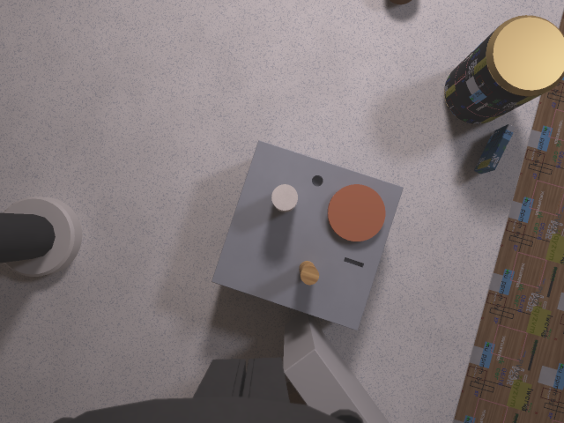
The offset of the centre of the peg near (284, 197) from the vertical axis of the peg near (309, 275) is 6.9 cm.
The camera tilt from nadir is 2°.
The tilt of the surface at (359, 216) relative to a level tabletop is 0°.
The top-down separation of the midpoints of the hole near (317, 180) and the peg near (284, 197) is 3.7 cm.
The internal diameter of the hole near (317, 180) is 1.1 cm.
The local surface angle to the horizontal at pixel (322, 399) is 0°.
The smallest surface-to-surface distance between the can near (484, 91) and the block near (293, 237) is 11.9 cm.
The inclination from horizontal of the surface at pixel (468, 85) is 90°.
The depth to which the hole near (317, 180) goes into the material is 0.8 cm.
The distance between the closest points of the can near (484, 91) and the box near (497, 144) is 1.1 cm.
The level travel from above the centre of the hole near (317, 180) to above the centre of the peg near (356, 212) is 4.8 cm.
